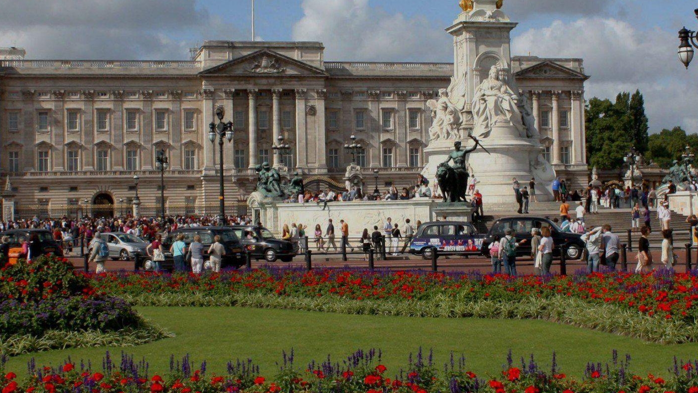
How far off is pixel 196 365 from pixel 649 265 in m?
12.3

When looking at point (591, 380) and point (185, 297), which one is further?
point (185, 297)

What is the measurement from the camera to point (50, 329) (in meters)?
12.2

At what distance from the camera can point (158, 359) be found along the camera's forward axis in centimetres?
1080

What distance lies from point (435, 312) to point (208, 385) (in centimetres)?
793

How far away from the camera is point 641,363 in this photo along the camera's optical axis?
10701 millimetres

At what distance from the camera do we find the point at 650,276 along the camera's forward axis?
14793mm

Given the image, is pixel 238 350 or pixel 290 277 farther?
pixel 290 277

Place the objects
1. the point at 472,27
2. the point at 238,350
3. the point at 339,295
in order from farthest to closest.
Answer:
the point at 472,27 > the point at 339,295 > the point at 238,350

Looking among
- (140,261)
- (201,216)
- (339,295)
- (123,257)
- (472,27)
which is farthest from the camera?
(201,216)

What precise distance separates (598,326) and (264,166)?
29595 mm

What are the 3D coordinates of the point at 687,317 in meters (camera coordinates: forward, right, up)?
(12.67, 4.13, -1.47)

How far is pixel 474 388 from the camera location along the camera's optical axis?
7400 mm

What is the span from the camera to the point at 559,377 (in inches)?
301

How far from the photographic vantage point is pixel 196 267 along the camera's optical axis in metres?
21.0

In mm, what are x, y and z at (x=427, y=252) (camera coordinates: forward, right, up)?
(28624, 2208, -1564)

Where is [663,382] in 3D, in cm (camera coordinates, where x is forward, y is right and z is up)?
(737, 222, -132)

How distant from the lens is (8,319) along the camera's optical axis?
1184 centimetres

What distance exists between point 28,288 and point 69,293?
64 centimetres

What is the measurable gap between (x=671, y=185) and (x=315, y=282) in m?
34.3

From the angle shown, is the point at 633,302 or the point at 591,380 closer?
the point at 591,380

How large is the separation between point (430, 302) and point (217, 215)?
205ft

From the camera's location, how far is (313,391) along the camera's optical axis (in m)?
7.23
